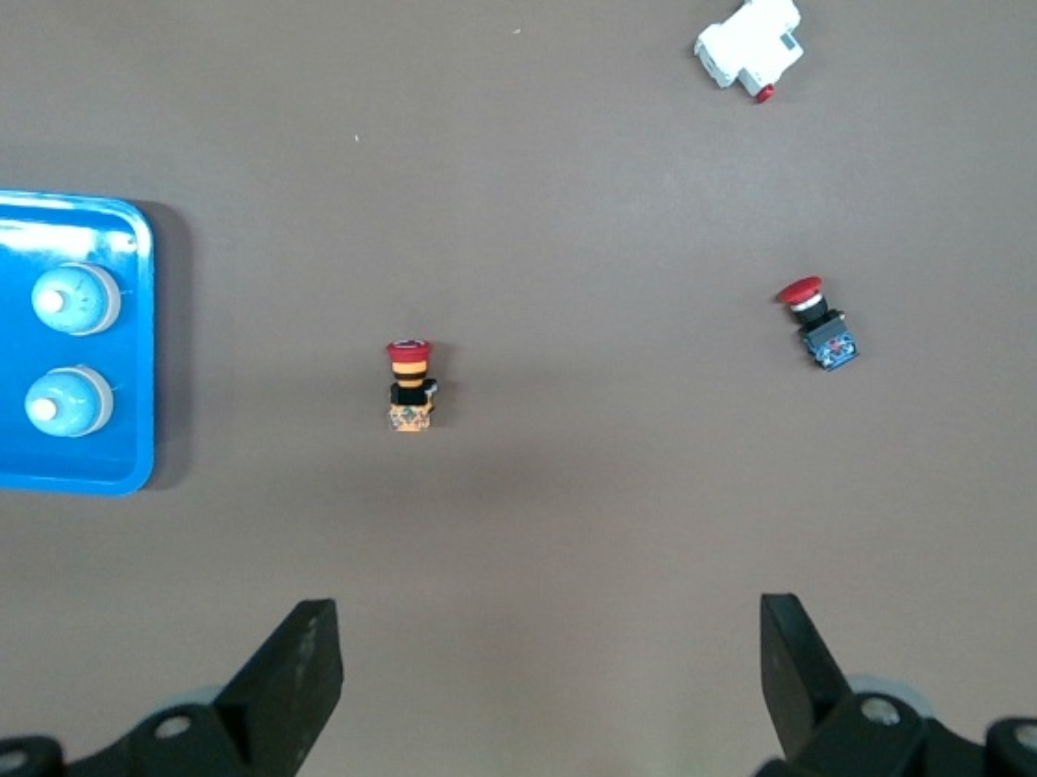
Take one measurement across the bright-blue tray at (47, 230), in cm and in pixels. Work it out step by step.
True span ≈ 26.2 cm
Edges: (77, 197), (77, 493)
Span in the image = 493 − 197 = 296 px
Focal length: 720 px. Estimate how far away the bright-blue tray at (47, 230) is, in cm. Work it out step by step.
Depth = focal length × true span / span in the image = 720 × 26.2 / 296 = 63.7 cm
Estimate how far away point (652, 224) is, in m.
0.63
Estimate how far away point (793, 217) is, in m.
0.63
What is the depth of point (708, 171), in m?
0.62
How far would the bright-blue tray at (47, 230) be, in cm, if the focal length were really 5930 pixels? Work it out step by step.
Depth = focal length × true span / span in the image = 5930 × 26.2 / 296 = 524.9 cm
